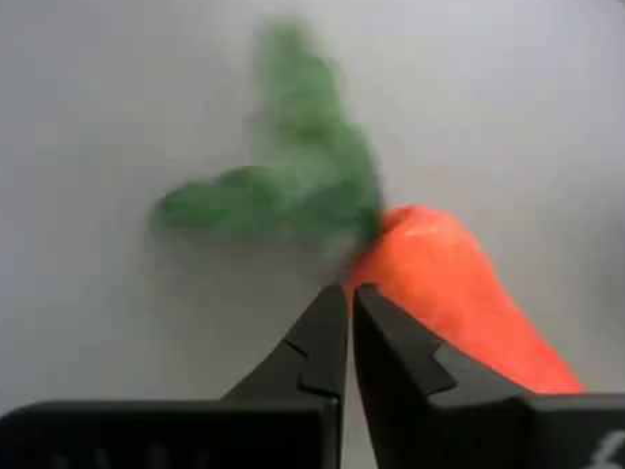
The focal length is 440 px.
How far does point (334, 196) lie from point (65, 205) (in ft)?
0.294

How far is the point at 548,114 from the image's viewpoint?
0.685ft

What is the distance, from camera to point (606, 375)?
183mm

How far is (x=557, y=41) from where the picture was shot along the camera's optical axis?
22.4 cm

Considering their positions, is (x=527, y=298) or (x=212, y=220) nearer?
(x=212, y=220)

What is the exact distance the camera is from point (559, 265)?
0.189 metres

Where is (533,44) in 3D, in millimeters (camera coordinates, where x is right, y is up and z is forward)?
(111, 95, 218)

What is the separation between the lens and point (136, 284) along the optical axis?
0.140 metres

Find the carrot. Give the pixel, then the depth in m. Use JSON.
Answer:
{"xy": [461, 311], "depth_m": 0.145}

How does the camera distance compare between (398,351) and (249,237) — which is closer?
(398,351)

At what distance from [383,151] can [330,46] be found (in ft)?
0.162

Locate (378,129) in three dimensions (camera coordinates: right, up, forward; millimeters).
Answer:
(27, 43, 179)

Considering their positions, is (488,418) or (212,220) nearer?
(488,418)

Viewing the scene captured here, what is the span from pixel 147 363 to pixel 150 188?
5.7 cm

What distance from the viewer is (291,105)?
0.170m

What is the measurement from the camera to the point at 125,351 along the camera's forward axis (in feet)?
0.443

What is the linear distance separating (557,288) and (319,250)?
106 mm

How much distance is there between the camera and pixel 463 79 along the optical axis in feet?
0.653
